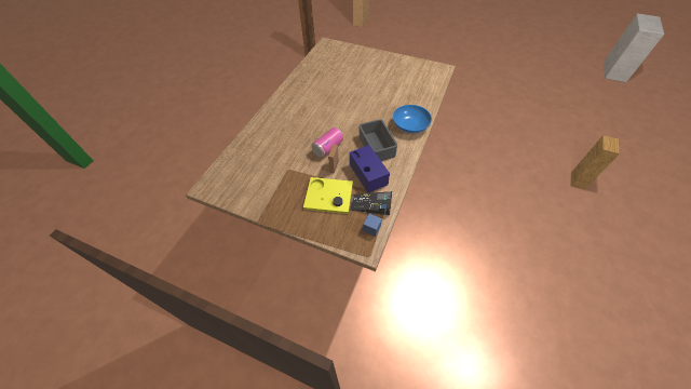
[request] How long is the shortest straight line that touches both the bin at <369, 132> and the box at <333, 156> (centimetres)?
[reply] 12
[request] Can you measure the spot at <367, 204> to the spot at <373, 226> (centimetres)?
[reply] 11
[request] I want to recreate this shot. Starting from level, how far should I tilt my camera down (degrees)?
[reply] 54
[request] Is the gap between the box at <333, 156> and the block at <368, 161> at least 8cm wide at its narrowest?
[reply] No.
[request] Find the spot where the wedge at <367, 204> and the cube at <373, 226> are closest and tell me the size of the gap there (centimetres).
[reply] 3
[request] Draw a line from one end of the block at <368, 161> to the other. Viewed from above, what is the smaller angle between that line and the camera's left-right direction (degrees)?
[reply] 64
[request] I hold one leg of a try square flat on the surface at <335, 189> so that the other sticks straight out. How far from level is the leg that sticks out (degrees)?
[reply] 90
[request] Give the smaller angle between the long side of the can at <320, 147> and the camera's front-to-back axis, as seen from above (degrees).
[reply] 42
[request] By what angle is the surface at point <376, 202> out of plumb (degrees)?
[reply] 72
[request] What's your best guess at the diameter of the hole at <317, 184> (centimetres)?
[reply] 5
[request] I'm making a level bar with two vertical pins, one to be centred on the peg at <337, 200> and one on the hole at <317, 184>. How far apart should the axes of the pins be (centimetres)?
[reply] 11
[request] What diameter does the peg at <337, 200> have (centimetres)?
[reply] 3
